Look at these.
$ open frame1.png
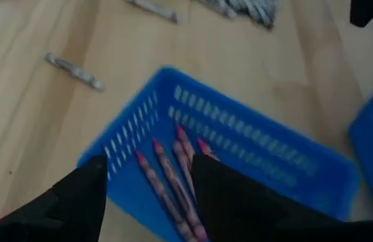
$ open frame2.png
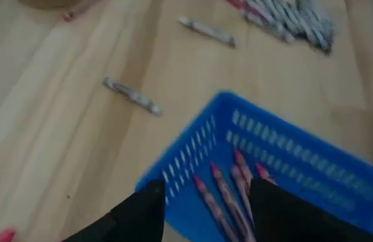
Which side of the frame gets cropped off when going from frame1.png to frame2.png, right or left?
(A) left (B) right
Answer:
(B) right
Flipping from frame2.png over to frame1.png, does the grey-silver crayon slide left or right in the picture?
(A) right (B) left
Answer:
(B) left
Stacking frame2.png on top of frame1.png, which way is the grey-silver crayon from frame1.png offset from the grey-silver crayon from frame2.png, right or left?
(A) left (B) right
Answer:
(A) left
